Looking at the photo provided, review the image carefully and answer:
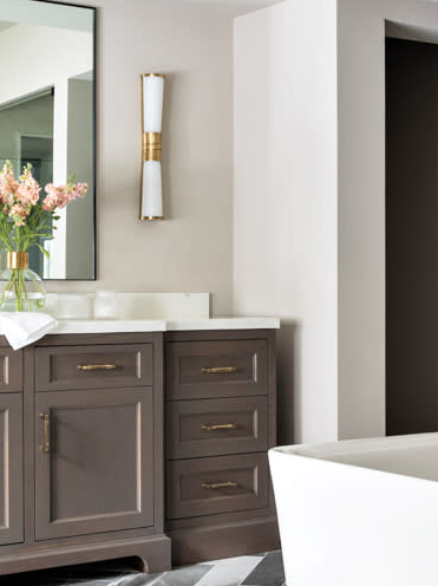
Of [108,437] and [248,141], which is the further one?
[248,141]

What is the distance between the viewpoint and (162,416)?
4099mm

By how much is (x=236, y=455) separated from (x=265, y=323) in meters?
0.51

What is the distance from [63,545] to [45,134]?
60.4 inches

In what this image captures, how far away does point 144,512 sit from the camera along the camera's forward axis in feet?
13.3

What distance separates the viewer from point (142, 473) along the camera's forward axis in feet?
13.3

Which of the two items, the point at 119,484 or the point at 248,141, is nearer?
the point at 119,484

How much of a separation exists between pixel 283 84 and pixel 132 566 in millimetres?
1974

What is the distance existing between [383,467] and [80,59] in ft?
7.54

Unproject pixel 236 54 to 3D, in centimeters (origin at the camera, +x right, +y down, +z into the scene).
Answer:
(8, -104, 488)

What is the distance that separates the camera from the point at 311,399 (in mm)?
4459

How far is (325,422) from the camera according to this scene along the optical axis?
4386mm

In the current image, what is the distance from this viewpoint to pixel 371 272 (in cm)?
441

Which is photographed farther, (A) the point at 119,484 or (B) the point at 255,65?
(B) the point at 255,65

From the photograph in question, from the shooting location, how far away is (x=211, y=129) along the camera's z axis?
4835 mm

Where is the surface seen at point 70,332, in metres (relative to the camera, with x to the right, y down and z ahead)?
(-0.51, 0.13, 3.91)

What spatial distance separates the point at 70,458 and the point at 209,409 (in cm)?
58

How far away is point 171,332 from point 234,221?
883 mm

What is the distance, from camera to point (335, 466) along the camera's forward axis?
2619 mm

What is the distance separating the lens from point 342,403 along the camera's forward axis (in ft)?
14.2

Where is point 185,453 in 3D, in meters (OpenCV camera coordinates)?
(-0.12, 0.58, 4.19)
